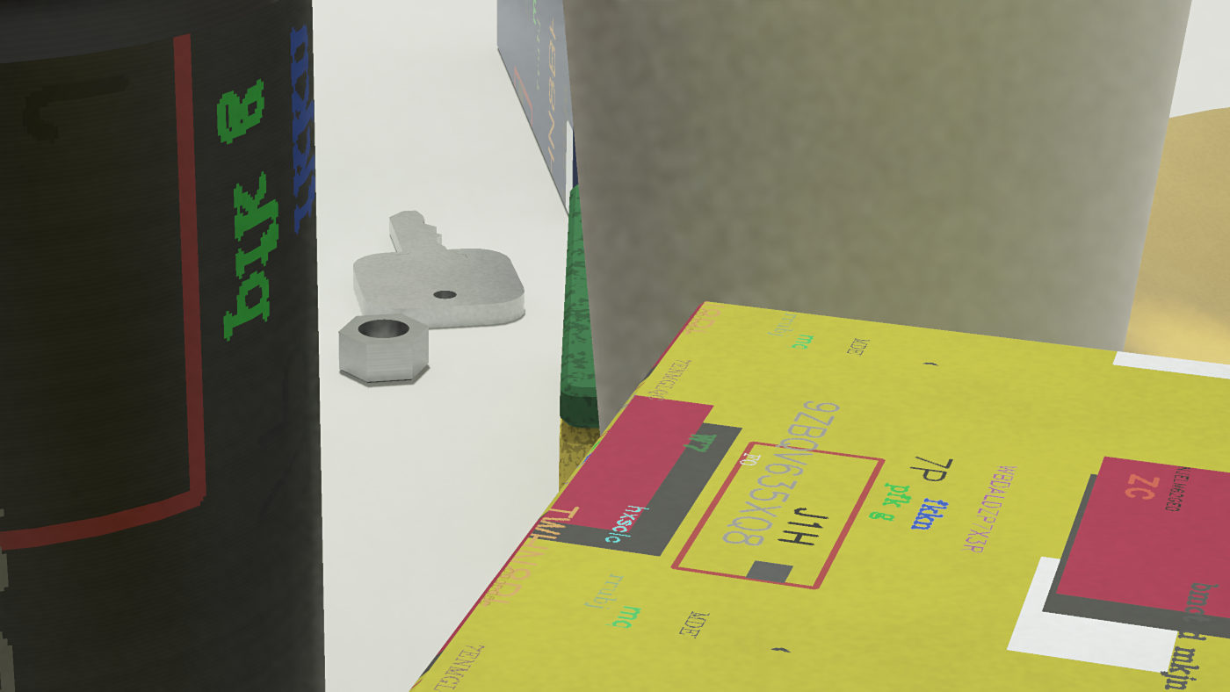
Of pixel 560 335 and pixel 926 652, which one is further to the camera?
pixel 560 335

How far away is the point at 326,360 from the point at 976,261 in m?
0.198

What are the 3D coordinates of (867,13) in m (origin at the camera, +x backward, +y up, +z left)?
(-0.303, 0.033, -0.025)

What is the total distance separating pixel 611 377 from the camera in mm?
343

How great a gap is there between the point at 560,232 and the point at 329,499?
12.3cm

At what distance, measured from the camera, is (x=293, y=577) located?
0.311 meters

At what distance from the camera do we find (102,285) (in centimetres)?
27.9

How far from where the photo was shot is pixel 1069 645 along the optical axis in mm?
210

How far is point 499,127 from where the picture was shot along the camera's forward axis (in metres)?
0.613

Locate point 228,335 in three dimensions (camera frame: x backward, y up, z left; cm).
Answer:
(-29.1, 0.1, 3.7)

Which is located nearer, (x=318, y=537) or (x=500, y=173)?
(x=318, y=537)

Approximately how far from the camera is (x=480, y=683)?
20.3 centimetres

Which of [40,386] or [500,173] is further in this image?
[500,173]

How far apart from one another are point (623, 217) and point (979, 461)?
0.098m

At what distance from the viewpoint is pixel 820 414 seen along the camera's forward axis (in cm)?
24.7

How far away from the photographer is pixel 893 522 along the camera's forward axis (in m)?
0.228
